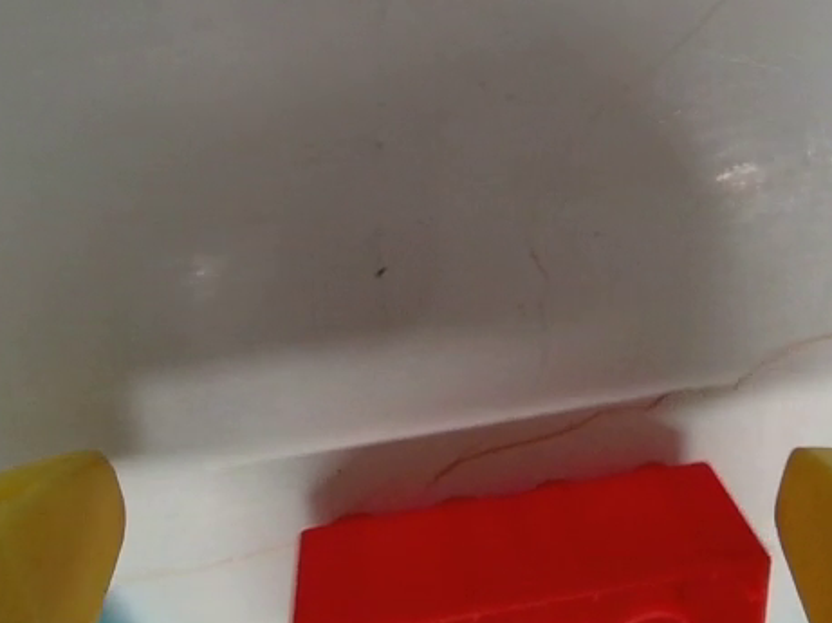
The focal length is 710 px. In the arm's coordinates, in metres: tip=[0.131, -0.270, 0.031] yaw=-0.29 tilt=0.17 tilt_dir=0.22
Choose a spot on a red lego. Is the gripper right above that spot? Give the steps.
Red lego: pixel (529, 567)
Going straight down, the gripper lands at: (433, 422)
Gap right in the picture ~ 0.011 m
Gap up in the picture ~ -0.012 m
Picture right, in the arm's axes = (cos(yaw), sin(yaw)) = (cos(-0.29), sin(-0.29)) = (0.958, -0.286)
Picture up, in the arm's axes = (-sin(yaw), cos(yaw)) = (0.286, 0.958)
Move = gap right * picture right + gap up * picture up = 0.011 * (0.958, -0.286) + (-0.012) * (0.286, 0.958) = (0.007, -0.015) m
New position = tip + move = (0.131, -0.270) + (0.007, -0.015) = (0.138, -0.285) m
Distance to move = sqrt(0.007**2 + (-0.015)**2) = 0.017 m
Lined up (within 0.02 m)? 0.017 < 0.02, so yes
